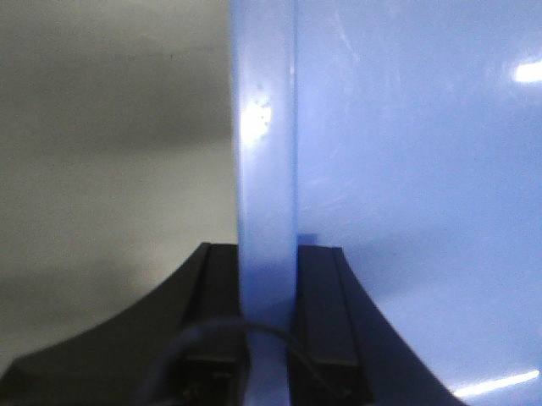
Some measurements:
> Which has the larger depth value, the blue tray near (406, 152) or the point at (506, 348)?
The point at (506, 348), it's more distant.
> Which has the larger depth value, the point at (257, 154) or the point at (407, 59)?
The point at (407, 59), it's more distant.
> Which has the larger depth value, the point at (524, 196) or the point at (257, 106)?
The point at (524, 196), it's more distant.
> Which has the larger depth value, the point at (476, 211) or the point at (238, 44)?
The point at (476, 211), it's more distant.
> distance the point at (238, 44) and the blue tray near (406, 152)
roughly 8 cm
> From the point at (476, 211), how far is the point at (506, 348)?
It's about 6 cm.
